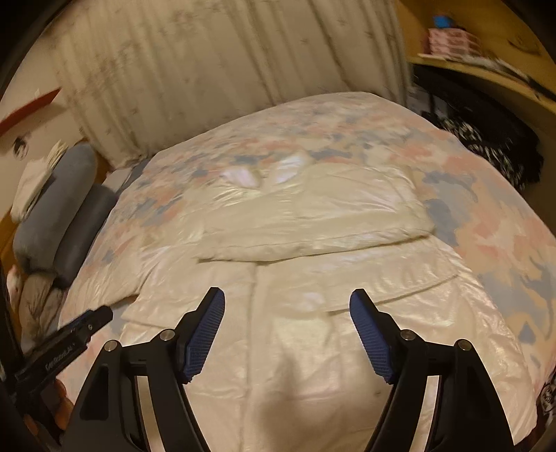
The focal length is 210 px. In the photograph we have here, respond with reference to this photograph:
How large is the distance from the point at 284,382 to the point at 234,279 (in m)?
0.199

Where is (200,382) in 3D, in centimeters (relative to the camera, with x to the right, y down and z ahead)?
(-12.2, 22.0, 24.3)

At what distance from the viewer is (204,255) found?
0.421m

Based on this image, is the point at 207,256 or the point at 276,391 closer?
the point at 276,391

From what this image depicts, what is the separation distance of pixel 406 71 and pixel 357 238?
170.8 centimetres

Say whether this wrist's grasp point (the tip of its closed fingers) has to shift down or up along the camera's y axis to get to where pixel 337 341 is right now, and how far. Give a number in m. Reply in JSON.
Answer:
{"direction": "down", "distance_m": 0.107}

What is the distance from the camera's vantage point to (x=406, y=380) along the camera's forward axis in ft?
0.163

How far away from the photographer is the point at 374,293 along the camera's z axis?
28.8cm

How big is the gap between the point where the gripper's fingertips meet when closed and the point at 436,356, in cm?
9.5

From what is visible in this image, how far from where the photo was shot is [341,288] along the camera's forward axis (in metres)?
0.309

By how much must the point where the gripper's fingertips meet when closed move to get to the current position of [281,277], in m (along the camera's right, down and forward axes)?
(-0.003, 0.035, 0.220)

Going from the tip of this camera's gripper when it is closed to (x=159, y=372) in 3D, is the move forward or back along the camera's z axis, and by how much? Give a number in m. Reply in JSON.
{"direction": "back", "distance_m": 0.076}

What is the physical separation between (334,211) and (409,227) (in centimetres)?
14.8

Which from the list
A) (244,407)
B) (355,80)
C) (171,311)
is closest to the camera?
(244,407)

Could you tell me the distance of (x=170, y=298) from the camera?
1.193ft

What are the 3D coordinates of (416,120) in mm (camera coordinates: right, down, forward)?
(638, -548, 760)

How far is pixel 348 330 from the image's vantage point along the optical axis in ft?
0.859

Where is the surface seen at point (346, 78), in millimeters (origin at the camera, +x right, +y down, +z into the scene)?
(494, -1205, 1254)

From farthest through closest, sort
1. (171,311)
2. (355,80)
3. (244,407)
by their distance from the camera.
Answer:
(355,80) > (171,311) > (244,407)

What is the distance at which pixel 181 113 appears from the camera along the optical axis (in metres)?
1.415

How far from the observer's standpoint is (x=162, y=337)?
0.233 ft

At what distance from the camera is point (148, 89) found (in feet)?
3.912

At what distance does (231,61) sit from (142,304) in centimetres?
164.9

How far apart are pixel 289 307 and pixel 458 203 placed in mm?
461

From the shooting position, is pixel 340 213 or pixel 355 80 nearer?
pixel 340 213

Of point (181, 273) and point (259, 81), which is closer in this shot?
point (181, 273)

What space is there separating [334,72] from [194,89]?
43.22 inches
